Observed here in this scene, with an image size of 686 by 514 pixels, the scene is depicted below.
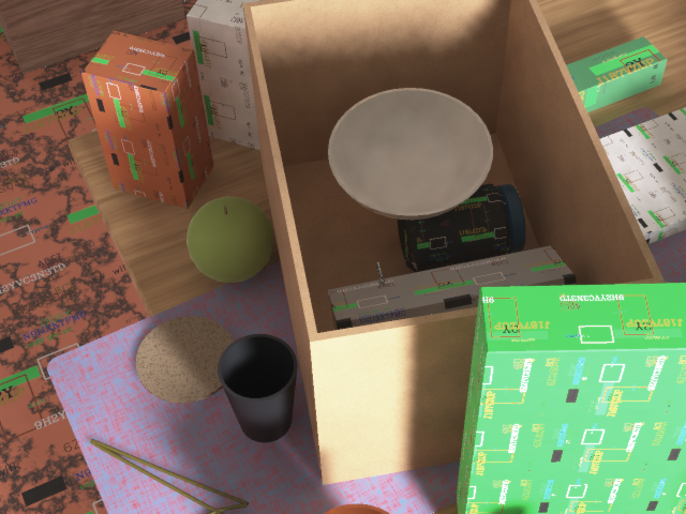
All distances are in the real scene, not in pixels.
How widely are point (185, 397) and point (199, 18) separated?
0.369 metres

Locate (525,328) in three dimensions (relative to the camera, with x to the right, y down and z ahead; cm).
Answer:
(11.4, 4.4, 70.6)

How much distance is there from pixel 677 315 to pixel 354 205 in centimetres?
50.0

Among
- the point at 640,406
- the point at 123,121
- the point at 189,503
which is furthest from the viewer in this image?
the point at 123,121

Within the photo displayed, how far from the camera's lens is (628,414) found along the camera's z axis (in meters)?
0.755

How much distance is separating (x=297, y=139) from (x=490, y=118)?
0.207 m

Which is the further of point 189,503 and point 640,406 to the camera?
point 189,503

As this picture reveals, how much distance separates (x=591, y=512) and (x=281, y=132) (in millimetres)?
501

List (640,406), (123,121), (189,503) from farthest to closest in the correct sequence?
(123,121)
(189,503)
(640,406)

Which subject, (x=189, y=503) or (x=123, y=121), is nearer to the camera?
(x=189, y=503)

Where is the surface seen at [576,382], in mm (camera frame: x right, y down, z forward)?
(149, 80, 723)

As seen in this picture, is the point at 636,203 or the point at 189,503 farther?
the point at 636,203

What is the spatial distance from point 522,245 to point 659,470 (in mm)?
312

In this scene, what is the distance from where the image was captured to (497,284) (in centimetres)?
93.3

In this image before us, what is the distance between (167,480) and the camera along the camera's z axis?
97.4 centimetres

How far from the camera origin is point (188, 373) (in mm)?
1037

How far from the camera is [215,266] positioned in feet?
3.471

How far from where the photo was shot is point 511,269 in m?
0.956

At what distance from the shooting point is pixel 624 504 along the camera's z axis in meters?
0.861

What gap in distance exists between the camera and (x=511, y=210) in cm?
106.2

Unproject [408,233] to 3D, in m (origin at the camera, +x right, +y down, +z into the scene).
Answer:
(0.062, -0.022, 1.055)

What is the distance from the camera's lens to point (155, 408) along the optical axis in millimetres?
1019

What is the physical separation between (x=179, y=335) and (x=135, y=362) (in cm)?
4.8
